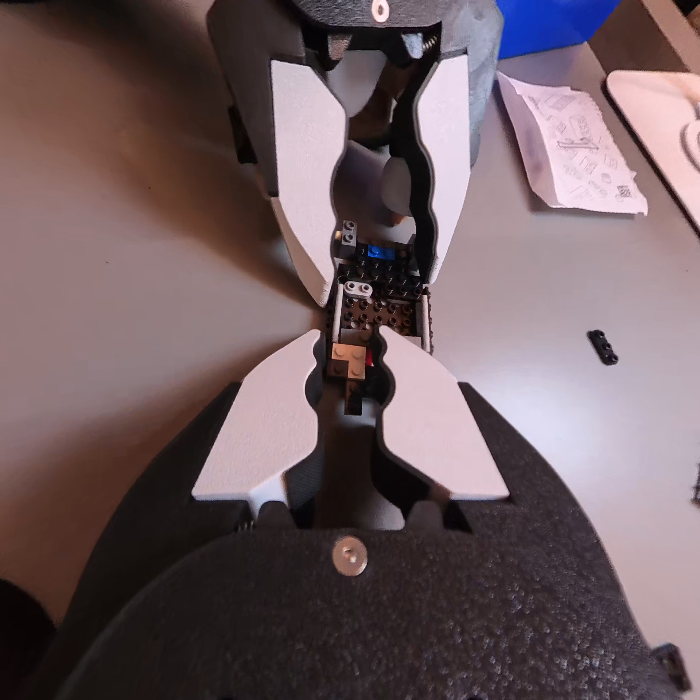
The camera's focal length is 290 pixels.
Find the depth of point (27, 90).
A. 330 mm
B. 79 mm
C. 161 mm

C. 161 mm

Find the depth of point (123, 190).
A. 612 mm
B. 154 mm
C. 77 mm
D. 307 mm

B. 154 mm

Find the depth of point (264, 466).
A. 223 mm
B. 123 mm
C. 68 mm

C. 68 mm

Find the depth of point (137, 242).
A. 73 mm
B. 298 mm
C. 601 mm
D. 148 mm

D. 148 mm

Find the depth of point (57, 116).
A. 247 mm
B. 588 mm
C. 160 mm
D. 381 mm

C. 160 mm

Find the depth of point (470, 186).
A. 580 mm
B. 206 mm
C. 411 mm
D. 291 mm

B. 206 mm

